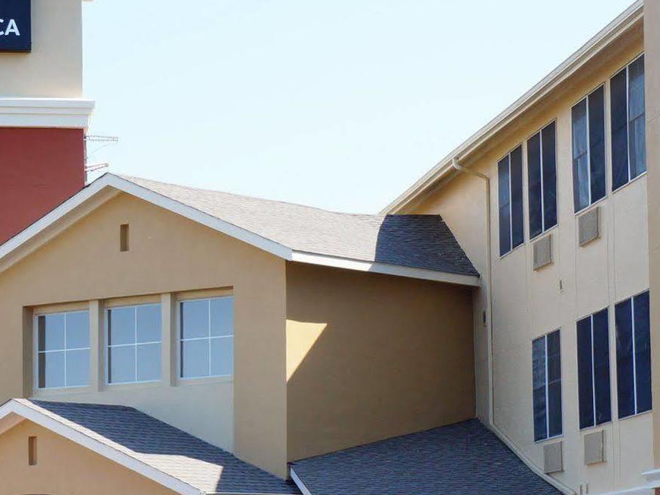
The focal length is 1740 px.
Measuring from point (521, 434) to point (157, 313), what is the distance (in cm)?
632

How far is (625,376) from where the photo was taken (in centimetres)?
2350

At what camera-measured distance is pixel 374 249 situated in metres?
28.7

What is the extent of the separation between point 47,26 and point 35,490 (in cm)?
1009

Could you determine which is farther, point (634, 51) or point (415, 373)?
point (415, 373)

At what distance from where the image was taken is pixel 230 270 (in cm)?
2791

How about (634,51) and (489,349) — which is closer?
(634,51)

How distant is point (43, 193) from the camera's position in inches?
1259

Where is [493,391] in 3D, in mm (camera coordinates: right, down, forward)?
(2719, 2404, 29016)

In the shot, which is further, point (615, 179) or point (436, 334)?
point (436, 334)

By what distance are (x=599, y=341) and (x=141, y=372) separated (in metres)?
8.33

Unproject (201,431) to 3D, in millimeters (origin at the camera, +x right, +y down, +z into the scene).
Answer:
(-2099, 3000, 28185)

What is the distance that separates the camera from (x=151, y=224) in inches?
1130

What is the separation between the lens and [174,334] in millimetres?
28672

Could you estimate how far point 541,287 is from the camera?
2678 centimetres

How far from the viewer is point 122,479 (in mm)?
25996

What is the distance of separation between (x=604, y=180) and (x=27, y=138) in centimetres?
1235

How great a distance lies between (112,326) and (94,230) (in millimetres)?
1675

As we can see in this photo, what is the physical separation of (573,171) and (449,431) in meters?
5.56

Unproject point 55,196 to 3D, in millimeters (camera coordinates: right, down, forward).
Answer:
(-5073, -948, 32020)

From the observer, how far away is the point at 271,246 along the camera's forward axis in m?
26.9
